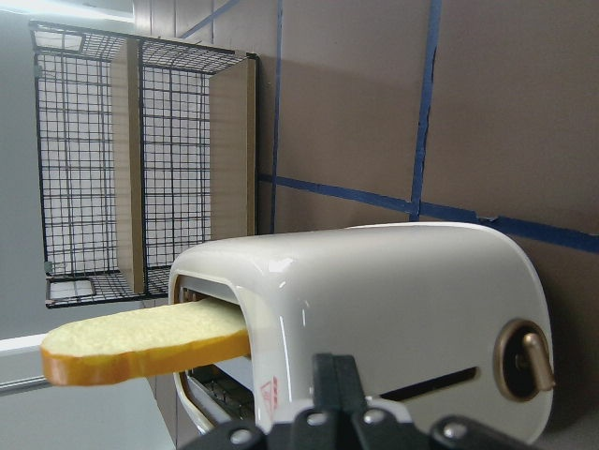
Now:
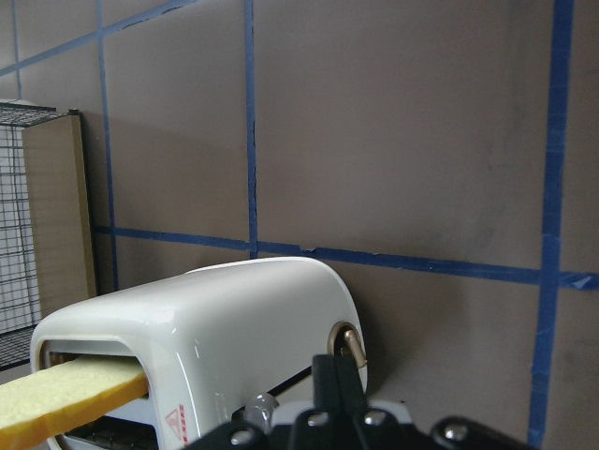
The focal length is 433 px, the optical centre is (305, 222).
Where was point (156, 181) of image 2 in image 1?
[318, 127]
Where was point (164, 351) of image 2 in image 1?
[267, 308]
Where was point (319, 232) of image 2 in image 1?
[506, 196]
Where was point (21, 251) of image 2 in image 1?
[200, 193]
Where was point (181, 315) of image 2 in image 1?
[294, 267]
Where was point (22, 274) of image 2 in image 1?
[199, 214]
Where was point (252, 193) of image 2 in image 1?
[421, 141]
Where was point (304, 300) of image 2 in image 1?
[469, 281]
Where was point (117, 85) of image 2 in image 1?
[292, 23]
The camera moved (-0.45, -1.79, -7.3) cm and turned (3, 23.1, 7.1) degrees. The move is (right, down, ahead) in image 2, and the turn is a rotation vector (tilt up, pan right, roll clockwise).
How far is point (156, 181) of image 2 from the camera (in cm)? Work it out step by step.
Same point in image 1: (318, 127)
Lens distortion: small
Without the rotation = (318, 127) rotated by (-3, -23.1, -7.1) degrees = (125, 155)
Parallax in x = 125 − 156 = -31 px
Pixels from centre = 125 − 305 = -180 px
Depth = (focal length × move right − pixels from centre × move ahead) / parallax = (433 × (-0.45) − (-180) × (-7.3)) / (-31) = (-194.85 − 1314) / (-31) = -1508.85 / (-31) = 48.7 cm
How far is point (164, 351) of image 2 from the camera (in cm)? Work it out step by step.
Same point in image 1: (267, 308)
Lens distortion: small
Without the rotation = (267, 308) rotated by (-3, -23.1, -7.1) degrees = (87, 361)
Parallax in x = 87 − 164 = -77 px
Pixels from centre = 87 − 305 = -218 px
Depth = (focal length × move right − pixels from centre × move ahead) / parallax = (433 × (-0.45) − (-218) × (-7.3)) / (-77) = (-194.85 − 1591.4) / (-77) = -1786.25 / (-77) = 23.2 cm
